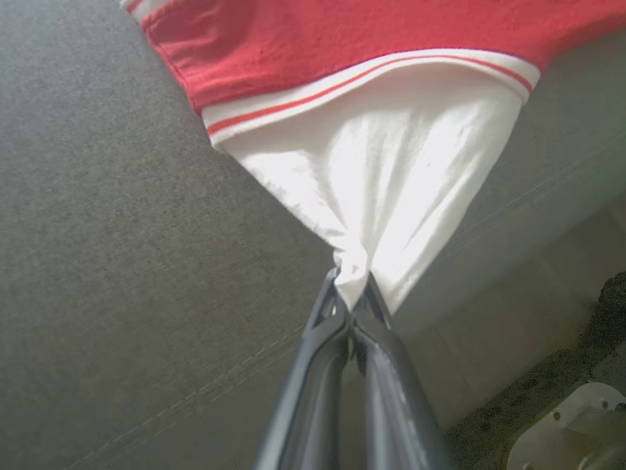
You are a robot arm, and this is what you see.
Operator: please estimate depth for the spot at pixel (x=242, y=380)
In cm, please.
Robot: roughly 14.1 centimeters
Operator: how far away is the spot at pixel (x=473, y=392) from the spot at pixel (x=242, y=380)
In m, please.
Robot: roughly 0.441 meters
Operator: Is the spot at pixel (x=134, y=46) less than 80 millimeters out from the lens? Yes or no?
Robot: no
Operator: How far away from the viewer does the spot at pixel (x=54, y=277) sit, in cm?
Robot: roughly 12.9 centimeters
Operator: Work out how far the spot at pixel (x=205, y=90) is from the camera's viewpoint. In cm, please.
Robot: roughly 13.8 centimeters
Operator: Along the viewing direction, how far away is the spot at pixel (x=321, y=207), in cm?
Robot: roughly 12.1 centimeters
